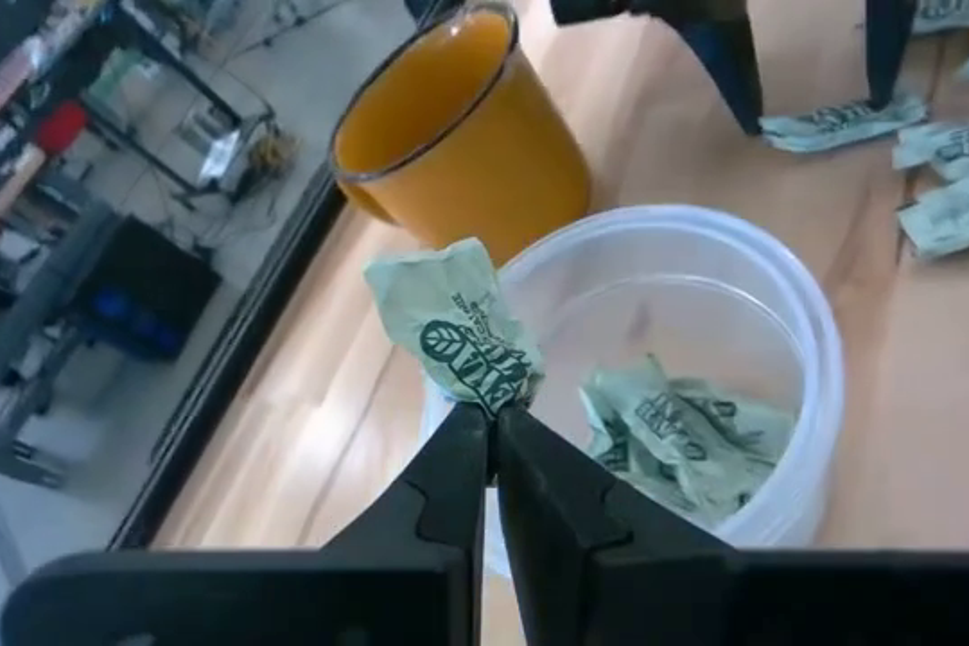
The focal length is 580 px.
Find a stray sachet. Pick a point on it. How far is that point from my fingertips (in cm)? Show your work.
Where the fingertips would meet: at (491, 430), depth ≈ 11.0 cm
Stray sachet: at (445, 316), depth ≈ 11.6 cm
Forward = object depth - fingertip depth = 11.6 - 11.0 = 0.6 cm
Right of the fingertips ≈ -0.9 cm
Down from the fingertips ≈ -2.1 cm
Total distance = √(forward² + right² + down²) = √(0.6² + (-0.9)² + (-2.1)²) = 2.4 cm
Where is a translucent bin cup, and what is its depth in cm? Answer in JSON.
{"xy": [670, 280], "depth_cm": 16.8}
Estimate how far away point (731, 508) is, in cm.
18.5
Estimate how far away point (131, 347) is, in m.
2.447
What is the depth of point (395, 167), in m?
0.247
